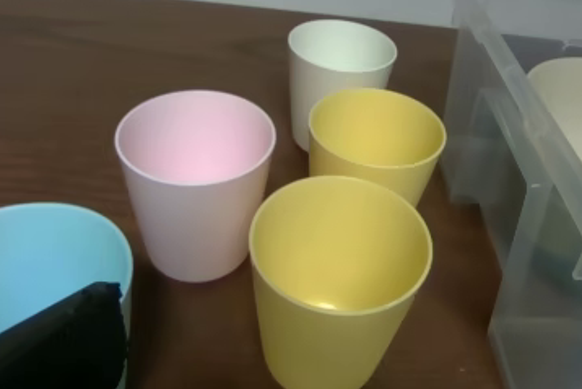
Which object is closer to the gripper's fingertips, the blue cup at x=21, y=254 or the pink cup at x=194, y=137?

blue cup

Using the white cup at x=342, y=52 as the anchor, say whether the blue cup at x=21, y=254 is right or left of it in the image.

left

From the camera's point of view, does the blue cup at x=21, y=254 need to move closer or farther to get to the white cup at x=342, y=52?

farther

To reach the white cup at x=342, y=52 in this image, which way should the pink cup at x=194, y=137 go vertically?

up

